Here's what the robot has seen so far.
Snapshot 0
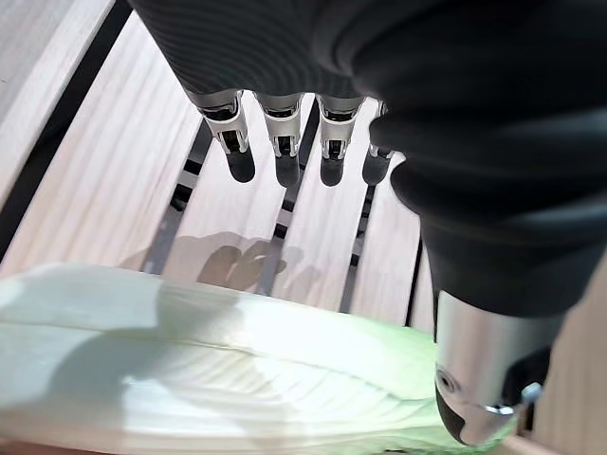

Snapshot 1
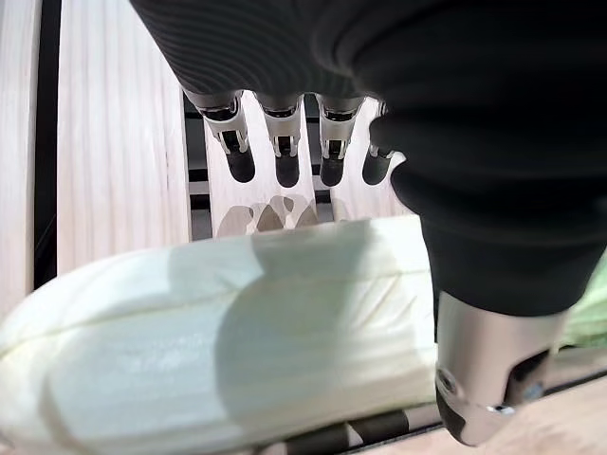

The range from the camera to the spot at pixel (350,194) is 18.4 centimeters.
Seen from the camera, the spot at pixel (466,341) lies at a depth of 6.5 centimeters.
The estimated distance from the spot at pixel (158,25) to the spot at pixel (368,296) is 10.6 centimeters.
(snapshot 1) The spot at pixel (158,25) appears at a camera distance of 6.5 centimeters.
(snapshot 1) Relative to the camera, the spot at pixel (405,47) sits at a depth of 4.6 centimeters.
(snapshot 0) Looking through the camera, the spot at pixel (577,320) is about 21.6 centimeters away.
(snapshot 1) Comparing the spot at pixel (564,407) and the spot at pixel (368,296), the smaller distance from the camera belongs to the spot at pixel (368,296).
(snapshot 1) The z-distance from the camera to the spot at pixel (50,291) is 11.3 centimeters.
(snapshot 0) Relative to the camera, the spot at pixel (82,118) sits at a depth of 16.8 centimeters.
